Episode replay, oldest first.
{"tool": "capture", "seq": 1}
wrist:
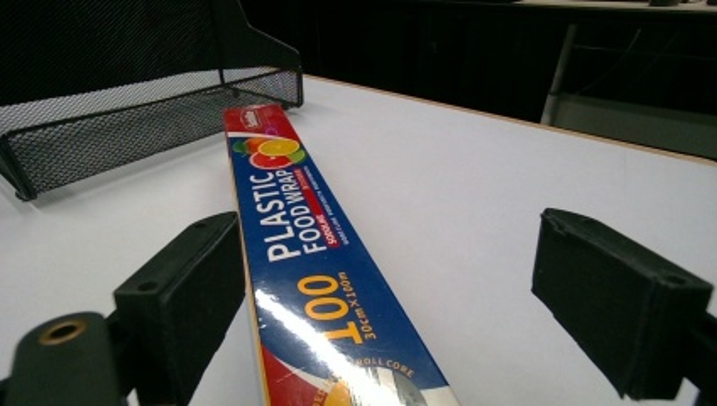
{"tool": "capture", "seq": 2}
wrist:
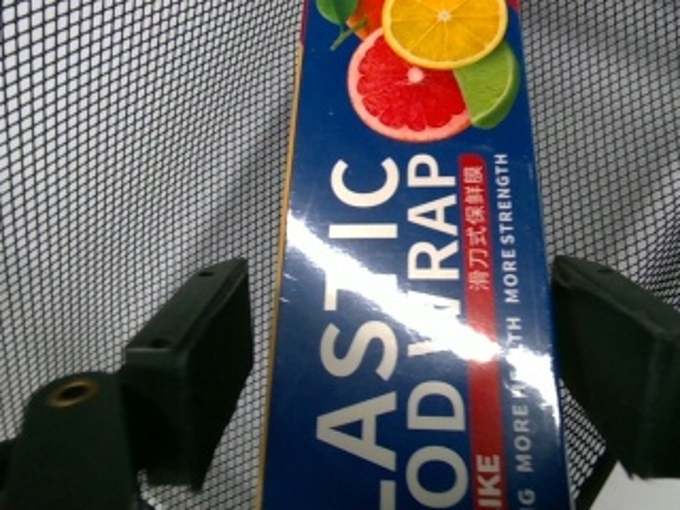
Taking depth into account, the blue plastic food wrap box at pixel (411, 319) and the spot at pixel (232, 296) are 3.4 centimeters apart.
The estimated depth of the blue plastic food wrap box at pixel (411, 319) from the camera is 7.0 centimeters.
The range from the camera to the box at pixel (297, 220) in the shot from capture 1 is 18.6 centimeters.
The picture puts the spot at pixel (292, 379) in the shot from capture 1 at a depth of 9.4 centimeters.
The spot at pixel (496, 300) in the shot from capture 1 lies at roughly 21.9 centimeters from the camera.
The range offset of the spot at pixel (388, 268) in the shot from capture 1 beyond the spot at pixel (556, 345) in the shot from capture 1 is 4.7 centimeters.
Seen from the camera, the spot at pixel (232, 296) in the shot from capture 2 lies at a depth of 8.5 centimeters.
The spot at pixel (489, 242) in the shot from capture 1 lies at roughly 26.4 centimeters from the camera.
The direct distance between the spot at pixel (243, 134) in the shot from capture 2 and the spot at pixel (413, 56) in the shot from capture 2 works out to 13.1 centimeters.
